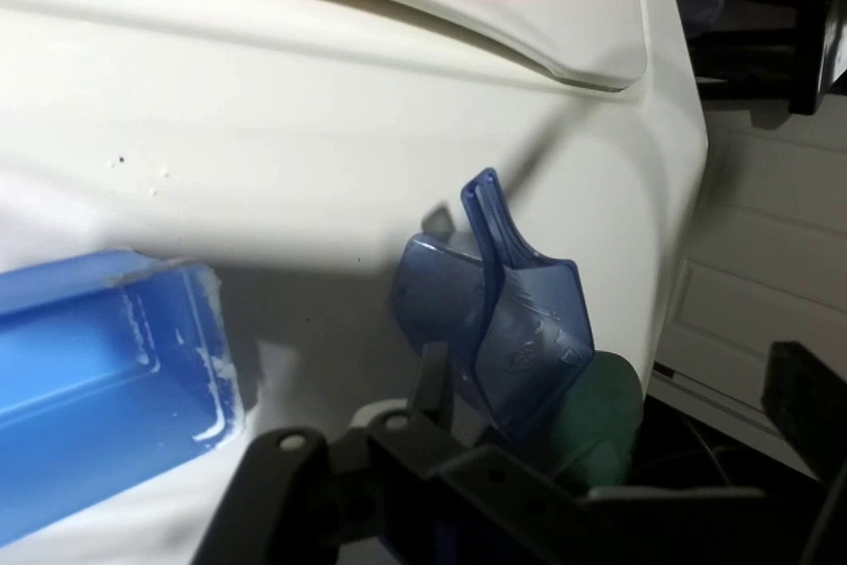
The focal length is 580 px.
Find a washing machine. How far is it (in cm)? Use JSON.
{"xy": [267, 158], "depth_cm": 21.3}
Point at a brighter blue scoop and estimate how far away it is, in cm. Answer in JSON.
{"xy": [107, 382], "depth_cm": 18.7}
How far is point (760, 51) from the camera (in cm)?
147.5
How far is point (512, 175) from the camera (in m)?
0.312
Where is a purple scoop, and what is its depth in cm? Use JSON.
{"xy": [534, 335], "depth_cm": 24.1}
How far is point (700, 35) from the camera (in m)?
1.684
